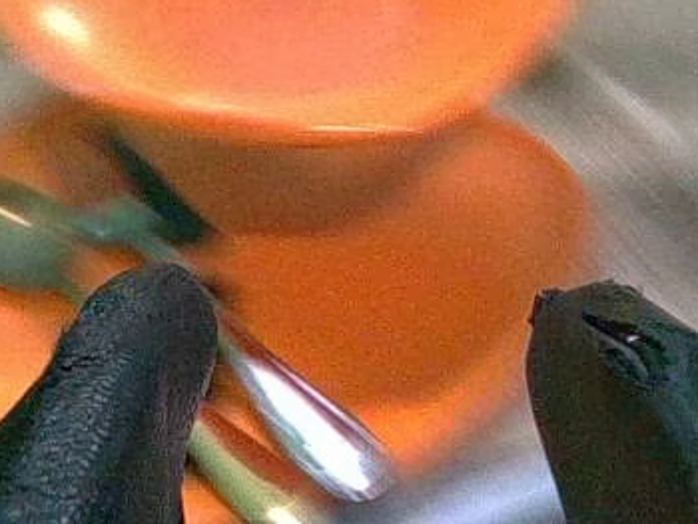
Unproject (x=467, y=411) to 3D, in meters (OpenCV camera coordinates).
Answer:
(0.033, 0.042, 0.232)

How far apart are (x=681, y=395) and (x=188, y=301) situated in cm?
5.0

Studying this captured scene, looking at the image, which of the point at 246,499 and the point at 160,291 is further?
the point at 246,499

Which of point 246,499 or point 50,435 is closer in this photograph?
point 50,435

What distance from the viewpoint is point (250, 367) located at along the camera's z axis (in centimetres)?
23.8

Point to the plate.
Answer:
[453, 277]

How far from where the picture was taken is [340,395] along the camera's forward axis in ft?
0.797

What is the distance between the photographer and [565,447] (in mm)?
91

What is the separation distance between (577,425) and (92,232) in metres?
0.221

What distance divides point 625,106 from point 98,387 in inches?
13.75

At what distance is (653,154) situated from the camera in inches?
13.59

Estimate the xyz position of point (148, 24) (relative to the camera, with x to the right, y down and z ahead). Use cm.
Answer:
(-6.4, -7.6, 25.4)

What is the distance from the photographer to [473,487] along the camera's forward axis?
22.8 centimetres

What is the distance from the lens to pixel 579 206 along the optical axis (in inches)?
11.44

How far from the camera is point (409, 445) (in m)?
0.224

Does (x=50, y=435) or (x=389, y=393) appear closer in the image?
(x=50, y=435)

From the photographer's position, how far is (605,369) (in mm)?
80

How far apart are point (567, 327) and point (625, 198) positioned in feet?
0.818
